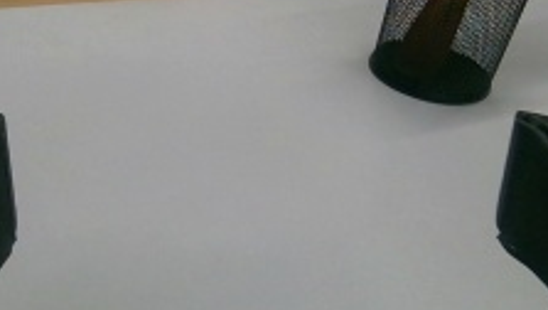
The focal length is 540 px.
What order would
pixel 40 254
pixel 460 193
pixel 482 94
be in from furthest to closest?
pixel 482 94 → pixel 460 193 → pixel 40 254

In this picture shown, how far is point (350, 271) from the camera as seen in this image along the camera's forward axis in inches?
9.33

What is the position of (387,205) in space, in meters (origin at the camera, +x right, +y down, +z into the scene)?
(0.054, 0.024, 0.276)

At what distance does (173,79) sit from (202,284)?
6.38 inches

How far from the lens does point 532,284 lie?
0.820 feet

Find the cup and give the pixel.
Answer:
(455,18)

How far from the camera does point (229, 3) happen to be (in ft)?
1.50

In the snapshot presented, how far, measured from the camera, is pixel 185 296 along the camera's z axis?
0.694 ft

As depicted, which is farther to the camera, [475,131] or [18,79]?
[475,131]

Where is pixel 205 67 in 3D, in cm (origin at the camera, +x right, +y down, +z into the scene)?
(-4.7, -6.0, 36.0)

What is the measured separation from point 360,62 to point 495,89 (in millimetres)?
93

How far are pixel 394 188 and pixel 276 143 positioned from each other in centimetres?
6.6

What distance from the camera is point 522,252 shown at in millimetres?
97

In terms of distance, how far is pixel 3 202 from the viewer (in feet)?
0.28

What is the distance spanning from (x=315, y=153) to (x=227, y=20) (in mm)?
178

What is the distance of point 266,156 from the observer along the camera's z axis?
291 mm

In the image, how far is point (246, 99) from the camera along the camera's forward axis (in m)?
0.34

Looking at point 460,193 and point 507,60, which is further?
point 507,60
